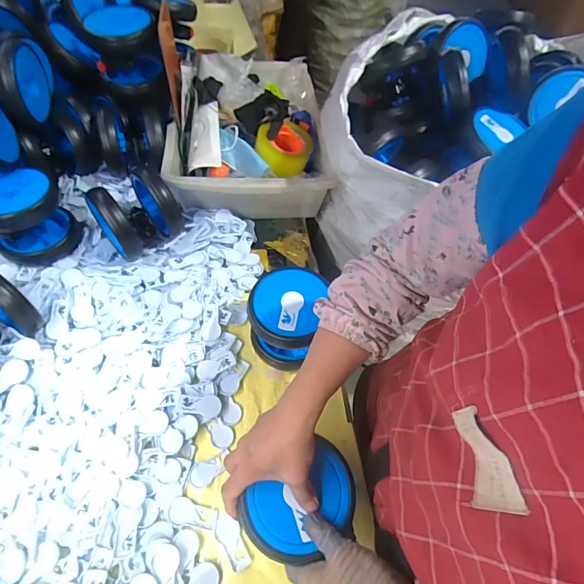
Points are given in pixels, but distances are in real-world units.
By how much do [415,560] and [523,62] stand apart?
0.715 metres

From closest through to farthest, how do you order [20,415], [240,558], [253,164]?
1. [240,558]
2. [20,415]
3. [253,164]

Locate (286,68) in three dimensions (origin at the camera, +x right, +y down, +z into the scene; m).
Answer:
(-0.013, -0.550, 0.912)

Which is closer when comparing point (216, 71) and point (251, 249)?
point (251, 249)

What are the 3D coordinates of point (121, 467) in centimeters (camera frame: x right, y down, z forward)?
(-23.2, 23.9, 50.3)

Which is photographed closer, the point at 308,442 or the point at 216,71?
the point at 308,442

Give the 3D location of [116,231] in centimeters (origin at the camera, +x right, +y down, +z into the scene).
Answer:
(-29.2, -10.1, 61.6)

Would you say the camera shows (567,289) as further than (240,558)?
No

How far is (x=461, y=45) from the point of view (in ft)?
2.254

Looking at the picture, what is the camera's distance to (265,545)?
0.394 m

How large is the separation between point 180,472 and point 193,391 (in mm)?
110

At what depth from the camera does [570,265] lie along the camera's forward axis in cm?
19.4

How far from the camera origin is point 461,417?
0.842ft

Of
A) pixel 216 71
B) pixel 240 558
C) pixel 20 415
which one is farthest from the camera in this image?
pixel 216 71

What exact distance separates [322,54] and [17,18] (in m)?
1.503

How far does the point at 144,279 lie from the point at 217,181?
0.222 metres

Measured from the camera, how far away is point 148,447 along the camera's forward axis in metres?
0.528

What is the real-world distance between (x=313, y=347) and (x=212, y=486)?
10.98 inches

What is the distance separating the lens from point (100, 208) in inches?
23.87

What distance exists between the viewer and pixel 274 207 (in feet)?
2.553

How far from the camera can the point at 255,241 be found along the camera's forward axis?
77.3 centimetres

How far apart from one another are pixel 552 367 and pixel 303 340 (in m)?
0.347

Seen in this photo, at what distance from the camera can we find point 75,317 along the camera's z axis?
24.20 inches
